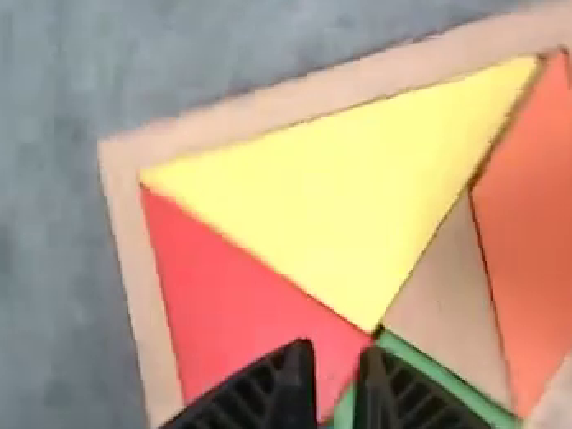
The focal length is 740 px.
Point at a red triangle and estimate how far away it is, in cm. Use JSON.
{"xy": [234, 309], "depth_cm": 17.2}
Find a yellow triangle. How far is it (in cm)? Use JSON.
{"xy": [339, 198], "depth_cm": 16.5}
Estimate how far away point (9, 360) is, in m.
0.194
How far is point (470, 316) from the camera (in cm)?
15.8
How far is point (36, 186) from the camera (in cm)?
19.2
